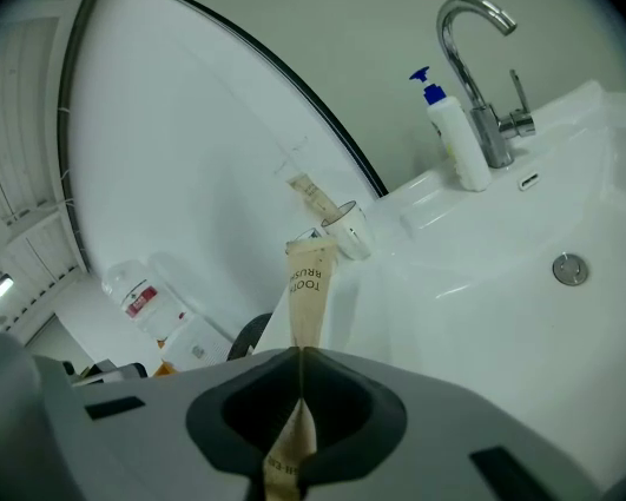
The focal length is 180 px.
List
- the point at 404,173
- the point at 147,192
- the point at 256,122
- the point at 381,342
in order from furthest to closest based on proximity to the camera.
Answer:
the point at 147,192, the point at 404,173, the point at 256,122, the point at 381,342

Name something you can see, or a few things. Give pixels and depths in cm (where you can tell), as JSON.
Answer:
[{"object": "white pump bottle", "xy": [450, 120], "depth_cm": 18.5}, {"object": "faucet", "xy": [486, 127]}, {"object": "flat tan toothbrush packet", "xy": [307, 291], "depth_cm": 12.2}]

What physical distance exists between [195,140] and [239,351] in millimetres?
821

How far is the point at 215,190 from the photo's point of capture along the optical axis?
45.2 cm

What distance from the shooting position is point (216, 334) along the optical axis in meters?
0.829

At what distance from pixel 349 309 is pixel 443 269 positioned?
15.9 centimetres

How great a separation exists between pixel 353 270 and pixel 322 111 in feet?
1.453

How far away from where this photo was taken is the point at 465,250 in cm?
23.0

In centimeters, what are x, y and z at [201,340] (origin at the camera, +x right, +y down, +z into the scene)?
(-57.1, 45.4, 75.6)

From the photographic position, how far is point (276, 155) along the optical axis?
1.206 ft

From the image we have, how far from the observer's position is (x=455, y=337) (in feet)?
0.607

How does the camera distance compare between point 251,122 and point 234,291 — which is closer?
point 251,122

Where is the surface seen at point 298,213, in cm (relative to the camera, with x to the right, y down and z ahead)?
(-3.4, -8.8, 42.5)

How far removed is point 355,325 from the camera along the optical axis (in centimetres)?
21.6

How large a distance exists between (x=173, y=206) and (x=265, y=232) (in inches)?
14.95

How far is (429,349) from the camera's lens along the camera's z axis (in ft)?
0.590

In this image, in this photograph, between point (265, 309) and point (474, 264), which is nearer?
point (474, 264)

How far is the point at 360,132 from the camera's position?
421 mm
